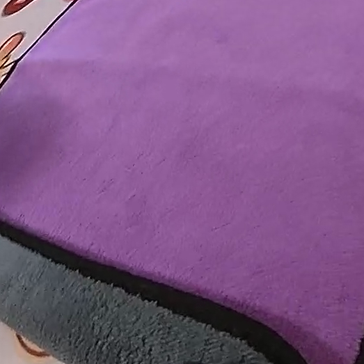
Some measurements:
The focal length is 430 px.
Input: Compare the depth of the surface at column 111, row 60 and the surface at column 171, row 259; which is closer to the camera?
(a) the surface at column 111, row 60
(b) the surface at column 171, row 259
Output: (b)
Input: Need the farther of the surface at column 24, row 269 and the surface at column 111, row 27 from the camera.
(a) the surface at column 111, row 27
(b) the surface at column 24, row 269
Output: (a)
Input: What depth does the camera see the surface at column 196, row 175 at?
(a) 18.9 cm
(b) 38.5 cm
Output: (a)
